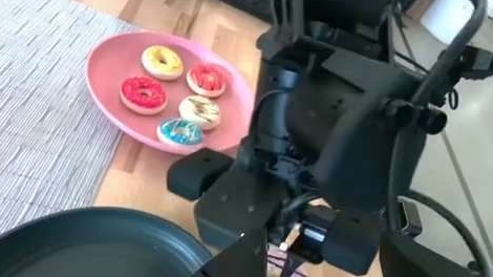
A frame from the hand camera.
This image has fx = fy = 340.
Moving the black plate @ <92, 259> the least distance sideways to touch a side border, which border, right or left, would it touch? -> Left
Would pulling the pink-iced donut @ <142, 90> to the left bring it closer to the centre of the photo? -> No
